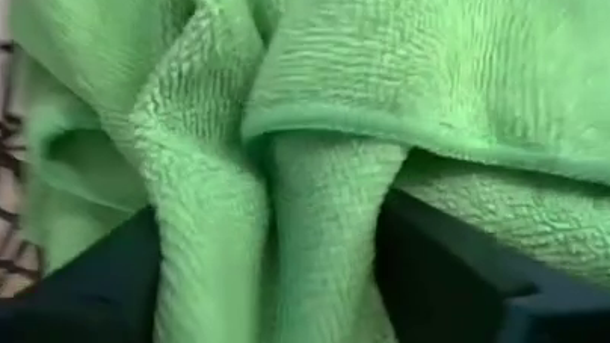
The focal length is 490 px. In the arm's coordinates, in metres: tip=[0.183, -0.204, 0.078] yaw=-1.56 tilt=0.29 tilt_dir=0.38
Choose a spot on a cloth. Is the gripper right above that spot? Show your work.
Cloth: pixel (313, 35)
Spot straight below the gripper: (287, 201)
Gap right in the image: about 0.004 m
Gap up in the image: about 0.036 m
Image right, in the arm's axes = (cos(yaw), sin(yaw)) = (cos(-1.56), sin(-1.56)) = (0.011, -1.000)
Image up, in the arm's axes = (-sin(yaw), cos(yaw)) = (1.000, 0.011)
Move = gap right * image right + gap up * image up = 0.004 * (0.011, -1.000) + 0.036 * (1.000, 0.011) = (0.036, -0.004) m
Target = tip + move = (0.183, -0.204) + (0.036, -0.004) = (0.219, -0.208) m
Length of the move = sqrt(0.036^2 + (-0.004)^2) = 0.036 m
Lined up (within 0.02 m)? 0.036 >= 0.02, so no
